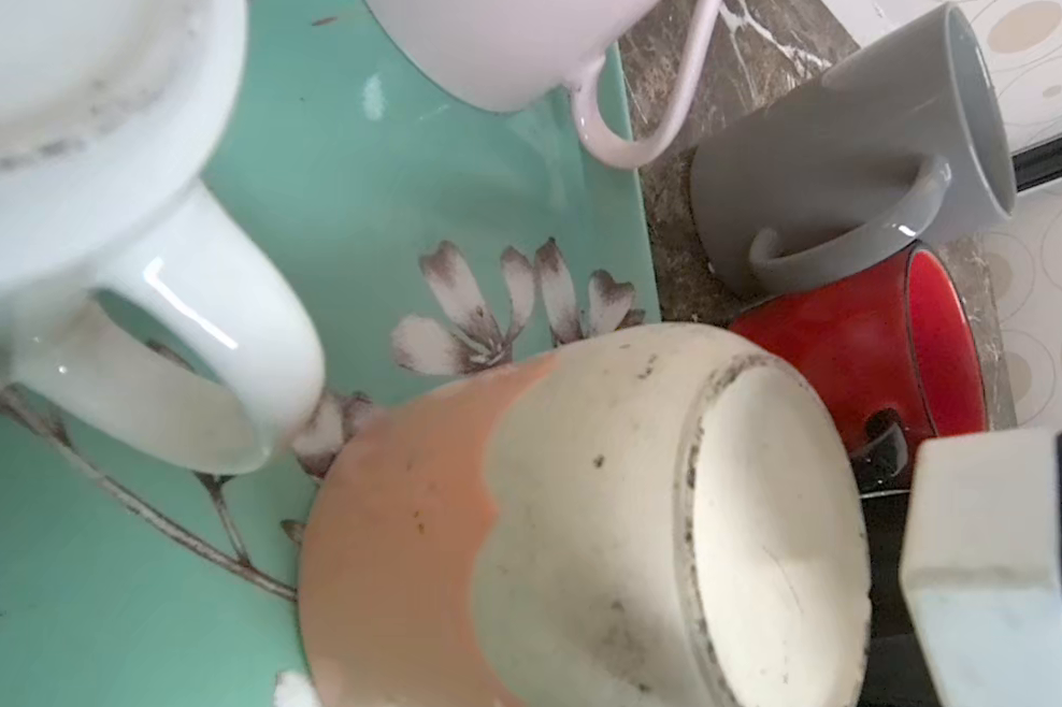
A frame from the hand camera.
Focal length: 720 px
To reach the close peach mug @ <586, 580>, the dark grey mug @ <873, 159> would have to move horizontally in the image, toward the left.
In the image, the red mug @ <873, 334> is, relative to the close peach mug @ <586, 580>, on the right.
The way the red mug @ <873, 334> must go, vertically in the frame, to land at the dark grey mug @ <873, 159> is up.
